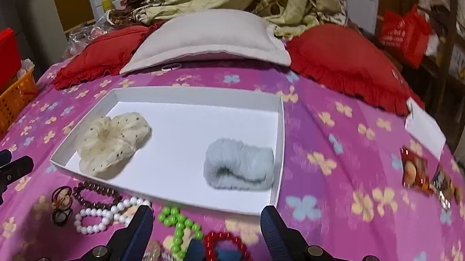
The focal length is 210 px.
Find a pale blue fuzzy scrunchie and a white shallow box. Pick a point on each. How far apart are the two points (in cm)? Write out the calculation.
Pale blue fuzzy scrunchie: at (241, 167), depth: about 21.9 cm
White shallow box: at (280, 153), depth: about 23.7 cm
Difference in the image plane: about 5.3 cm
Depth difference = 23.7 - 21.9 = 1.8 cm
Distance = sqrt(difference in the image plane^2 + depth difference^2) = sqrt(5.3^2 + 1.8^2) = 5.6 cm
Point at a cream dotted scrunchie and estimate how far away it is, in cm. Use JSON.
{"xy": [112, 140], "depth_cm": 28.9}
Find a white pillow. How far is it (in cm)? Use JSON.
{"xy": [208, 38], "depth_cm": 42.9}
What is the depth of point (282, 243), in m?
0.078
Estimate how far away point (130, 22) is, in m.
0.796
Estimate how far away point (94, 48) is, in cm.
54.9
